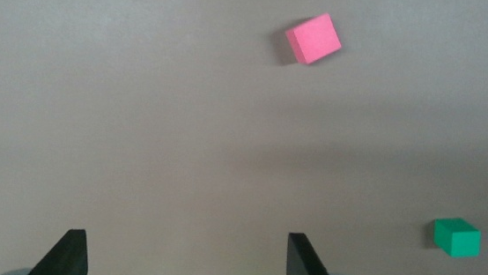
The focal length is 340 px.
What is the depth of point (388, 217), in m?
0.655
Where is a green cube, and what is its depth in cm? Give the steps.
Location: (457, 237)
Edges: (457, 219), (457, 256)
Apparent size = 256 - 219 = 37 px
Actual size ≈ 6.9 cm
Depth = focal length × actual size / apparent size = 340 × 6.9 / 37 = 63.4 cm
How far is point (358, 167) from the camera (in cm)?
63.7
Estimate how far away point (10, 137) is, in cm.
64.2
